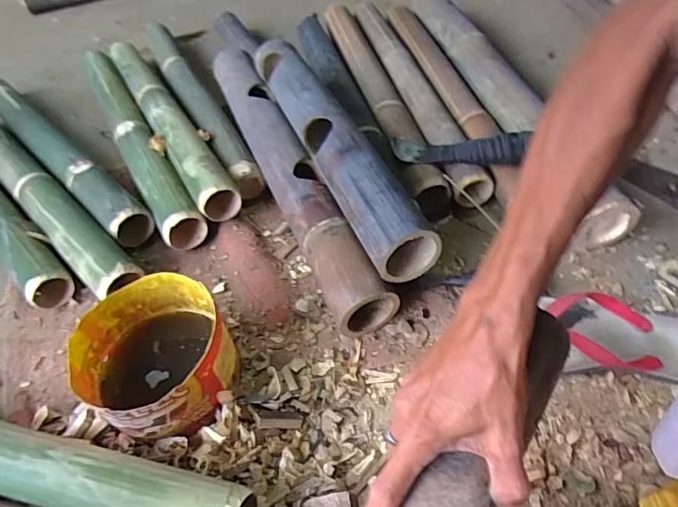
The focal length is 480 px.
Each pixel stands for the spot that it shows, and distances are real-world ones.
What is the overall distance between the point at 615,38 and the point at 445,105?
482mm

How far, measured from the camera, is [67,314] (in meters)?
0.611

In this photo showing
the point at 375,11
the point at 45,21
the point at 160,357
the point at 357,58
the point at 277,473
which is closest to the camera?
the point at 277,473

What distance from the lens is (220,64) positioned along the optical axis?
861mm

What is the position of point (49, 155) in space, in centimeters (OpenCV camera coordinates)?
(-45.3, -15.3, 75.0)

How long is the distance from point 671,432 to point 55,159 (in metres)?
0.823

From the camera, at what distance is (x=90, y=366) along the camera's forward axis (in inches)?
19.56

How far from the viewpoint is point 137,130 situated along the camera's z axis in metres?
0.787

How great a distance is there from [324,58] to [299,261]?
0.467m

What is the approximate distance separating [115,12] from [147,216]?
38.37 inches

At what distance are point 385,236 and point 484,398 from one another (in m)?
0.245

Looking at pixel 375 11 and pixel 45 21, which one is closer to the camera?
pixel 375 11

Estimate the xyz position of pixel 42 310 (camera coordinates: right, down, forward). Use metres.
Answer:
(-0.375, 0.072, 0.608)

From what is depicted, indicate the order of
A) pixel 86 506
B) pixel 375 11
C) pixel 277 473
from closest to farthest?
pixel 86 506 → pixel 277 473 → pixel 375 11

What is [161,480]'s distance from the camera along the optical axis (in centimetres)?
40.6

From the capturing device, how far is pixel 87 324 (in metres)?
0.503

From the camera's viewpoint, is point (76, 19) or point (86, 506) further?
point (76, 19)

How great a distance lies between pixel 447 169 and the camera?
2.173ft

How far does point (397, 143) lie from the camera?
2.300ft

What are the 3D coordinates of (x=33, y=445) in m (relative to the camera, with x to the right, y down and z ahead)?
(-0.276, 0.173, 0.433)

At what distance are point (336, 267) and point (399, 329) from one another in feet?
0.348

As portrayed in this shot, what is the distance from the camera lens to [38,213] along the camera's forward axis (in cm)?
66.7
